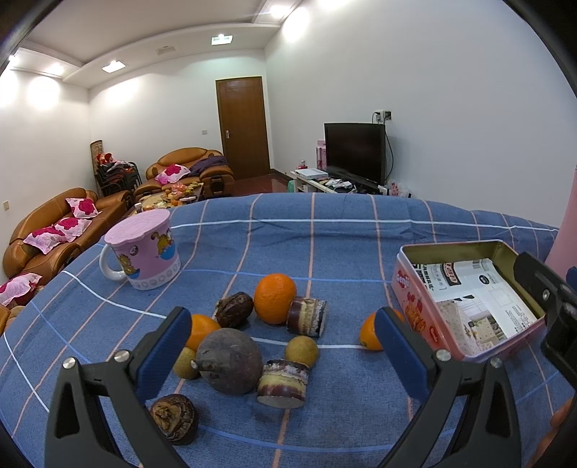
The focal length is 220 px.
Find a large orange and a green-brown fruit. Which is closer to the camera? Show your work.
Large orange: pixel (275, 293), depth ≈ 18.8 cm
Green-brown fruit: pixel (301, 350), depth ≈ 14.9 cm
Depths: 14.9 < 18.8
Answer: green-brown fruit
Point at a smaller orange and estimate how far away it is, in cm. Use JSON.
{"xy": [367, 337], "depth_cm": 16.0}
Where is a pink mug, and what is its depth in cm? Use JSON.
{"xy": [141, 241], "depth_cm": 22.7}
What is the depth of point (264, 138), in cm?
400.9
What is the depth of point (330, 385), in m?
0.14
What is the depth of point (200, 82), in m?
3.08
